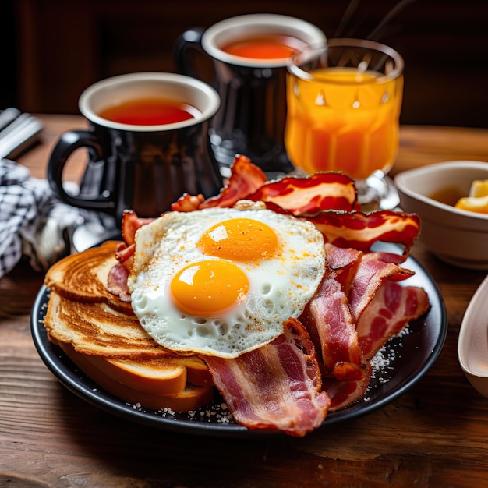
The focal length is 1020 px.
### Give me the width of the double yolk fried egg at pixel 223,278, please.
122 millimeters

### farther from camera: the black plate at pixel 218,419 or the black ceramic mug at pixel 141,144?
the black ceramic mug

### Depth of the bacon strip at pixel 274,383 from the viewer?
586 millimeters

### For my lab report, what is the width of the black ceramic mug at pixel 141,144?
109 millimeters

### Measure the golden toast at pixel 118,338 for me, longest side.
117 millimeters

### How long is the black plate at pixel 218,419?
220 millimeters

